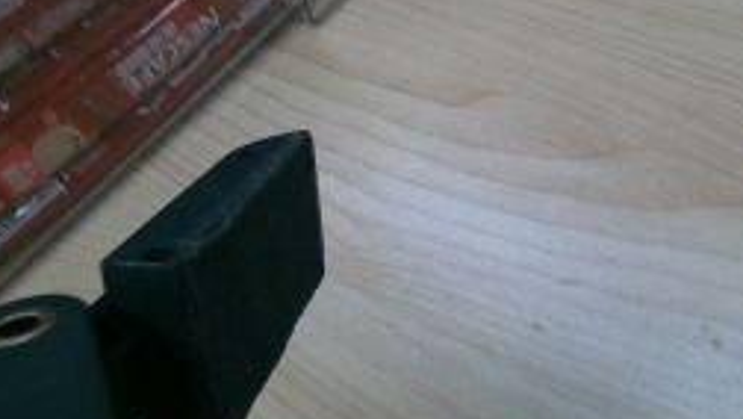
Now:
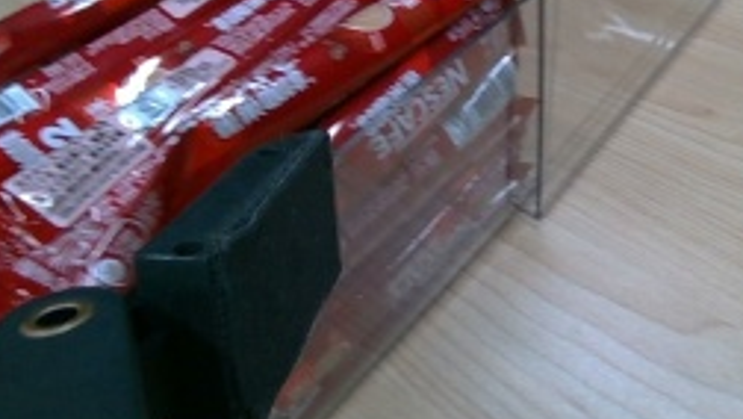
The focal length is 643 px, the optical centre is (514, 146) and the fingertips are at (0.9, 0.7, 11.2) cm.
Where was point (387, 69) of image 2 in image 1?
out of view
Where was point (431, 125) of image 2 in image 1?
out of view
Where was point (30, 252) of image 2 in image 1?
out of view
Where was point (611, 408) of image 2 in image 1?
[375, 175]
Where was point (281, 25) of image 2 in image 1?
out of view
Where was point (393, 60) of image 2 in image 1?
out of view
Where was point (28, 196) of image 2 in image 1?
out of view
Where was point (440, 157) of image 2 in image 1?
out of view
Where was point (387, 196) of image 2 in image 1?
out of view
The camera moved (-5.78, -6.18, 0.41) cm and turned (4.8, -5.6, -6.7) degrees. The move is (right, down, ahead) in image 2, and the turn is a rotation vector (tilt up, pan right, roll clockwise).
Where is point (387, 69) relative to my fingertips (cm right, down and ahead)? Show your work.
Match in image 1: out of view, so can't triangulate
Estimated depth ~ 17.1 cm
Right of the camera = (x - centre x) * depth / focal length = (387 - 514) * 17.1 / 643 = -3.4 cm
Down from the camera = (y - centre y) * depth / focal length = (69 - 146) * 17.1 / 643 = -2.0 cm
From the fingertips = (right, down, depth) - fingertips = (-3.4, -2.0, 17.1) - (0.9, 0.7, 11.2) = (-4.3, -2.7, 5.9) cm
Between the fingers? no
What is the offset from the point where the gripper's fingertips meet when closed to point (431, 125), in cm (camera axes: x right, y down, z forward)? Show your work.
Match in image 1: out of view, so can't triangulate
Estimated depth ~ 18.0 cm
Right of the camera = (x - centre x) * depth / focal length = (431 - 514) * 18.0 / 643 = -2.3 cm
Down from the camera = (y - centre y) * depth / focal length = (125 - 146) * 18.0 / 643 = -0.6 cm
From the fingertips = (right, down, depth) - fingertips = (-2.3, -0.6, 18.0) - (0.9, 0.7, 11.2) = (-3.2, -1.3, 6.8) cm
Between the fingers? no
